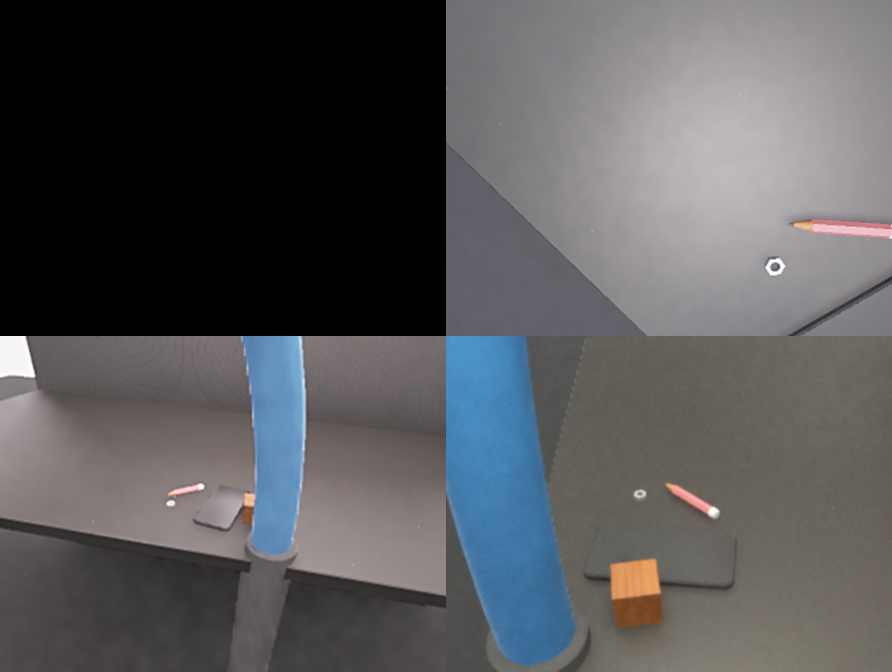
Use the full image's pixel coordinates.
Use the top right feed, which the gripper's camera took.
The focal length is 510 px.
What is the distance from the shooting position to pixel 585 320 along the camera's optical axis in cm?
132.9

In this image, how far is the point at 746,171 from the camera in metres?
0.398

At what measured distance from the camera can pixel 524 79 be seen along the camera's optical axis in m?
0.375

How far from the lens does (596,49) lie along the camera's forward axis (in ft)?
1.231

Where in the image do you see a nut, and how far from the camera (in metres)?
(776, 269), 0.410 metres

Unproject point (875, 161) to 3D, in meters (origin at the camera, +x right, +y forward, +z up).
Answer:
(0.155, 0.403, 0.004)

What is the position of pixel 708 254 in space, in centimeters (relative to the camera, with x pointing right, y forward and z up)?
(3.1, 40.8, -7.0)

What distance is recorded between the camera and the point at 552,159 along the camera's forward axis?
386 mm

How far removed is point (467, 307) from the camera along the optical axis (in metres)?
1.302

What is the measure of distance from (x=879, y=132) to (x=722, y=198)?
0.408ft

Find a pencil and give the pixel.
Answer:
[850, 228]

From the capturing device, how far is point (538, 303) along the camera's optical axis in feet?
4.305

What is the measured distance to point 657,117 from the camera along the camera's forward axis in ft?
1.268
